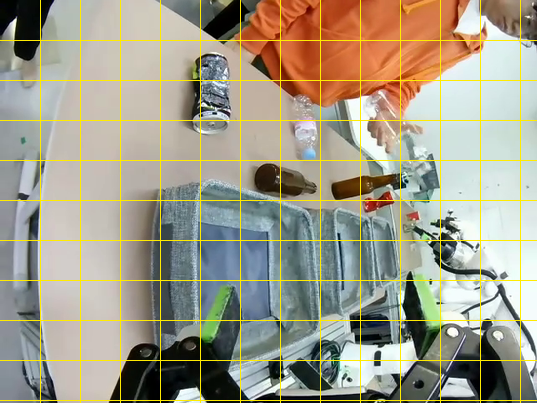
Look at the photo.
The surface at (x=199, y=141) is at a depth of 46 centimeters.
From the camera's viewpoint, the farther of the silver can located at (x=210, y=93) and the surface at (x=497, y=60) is the surface at (x=497, y=60).
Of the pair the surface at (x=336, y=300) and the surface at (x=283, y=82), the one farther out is the surface at (x=283, y=82).
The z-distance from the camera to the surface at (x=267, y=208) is 51 centimeters.
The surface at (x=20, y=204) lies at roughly 87 centimeters from the camera.
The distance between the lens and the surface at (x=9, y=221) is 82 centimeters.
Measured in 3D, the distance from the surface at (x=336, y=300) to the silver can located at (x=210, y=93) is 43 centimeters.
